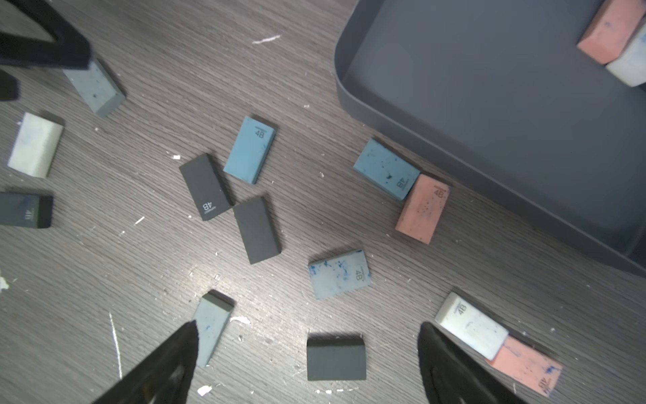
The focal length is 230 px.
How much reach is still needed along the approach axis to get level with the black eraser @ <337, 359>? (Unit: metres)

0.040 metres.

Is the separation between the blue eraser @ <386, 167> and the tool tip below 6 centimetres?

No.

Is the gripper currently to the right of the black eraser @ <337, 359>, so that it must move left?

No.

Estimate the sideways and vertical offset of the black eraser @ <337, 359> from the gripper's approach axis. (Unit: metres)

Right: 0.016 metres / down: 0.085 metres.

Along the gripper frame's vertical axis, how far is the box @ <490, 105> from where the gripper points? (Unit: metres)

Up: 0.073 metres.

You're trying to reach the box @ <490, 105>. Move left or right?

Right.

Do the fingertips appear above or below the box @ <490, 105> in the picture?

Below.

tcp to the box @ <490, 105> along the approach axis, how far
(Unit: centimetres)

12.6 centimetres.

